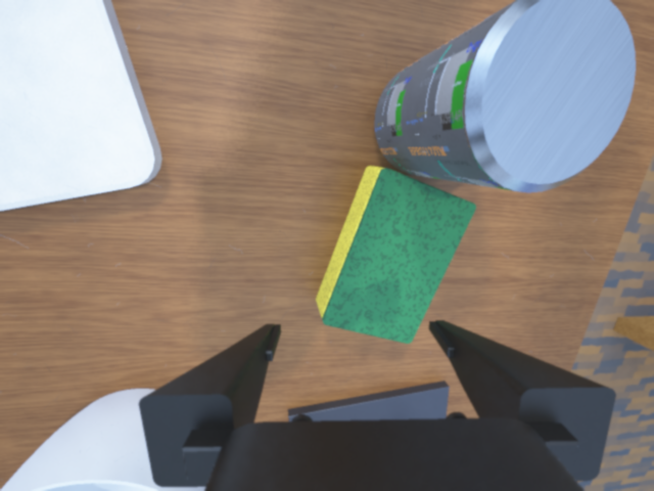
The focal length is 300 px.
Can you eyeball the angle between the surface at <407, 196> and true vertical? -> Approximately 90 deg.
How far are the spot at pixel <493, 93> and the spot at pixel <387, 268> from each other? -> Approximately 4.8 in.
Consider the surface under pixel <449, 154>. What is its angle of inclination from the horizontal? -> Approximately 90 deg.
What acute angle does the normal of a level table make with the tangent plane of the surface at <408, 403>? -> Approximately 90 deg.
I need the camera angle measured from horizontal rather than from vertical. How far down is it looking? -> Approximately 70 deg.
